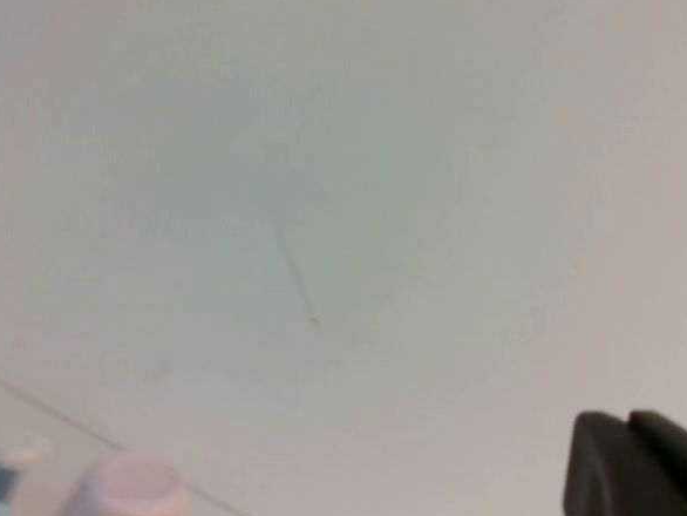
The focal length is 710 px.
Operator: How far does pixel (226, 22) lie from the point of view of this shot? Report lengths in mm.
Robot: ~536 millimetres
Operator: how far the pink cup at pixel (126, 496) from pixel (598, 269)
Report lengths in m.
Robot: ~0.352 metres
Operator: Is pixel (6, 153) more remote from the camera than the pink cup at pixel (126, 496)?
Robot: Yes
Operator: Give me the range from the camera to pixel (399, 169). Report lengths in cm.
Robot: ~52.5 centimetres
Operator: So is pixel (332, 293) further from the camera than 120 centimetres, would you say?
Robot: No
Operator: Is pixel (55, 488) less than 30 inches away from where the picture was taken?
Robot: Yes
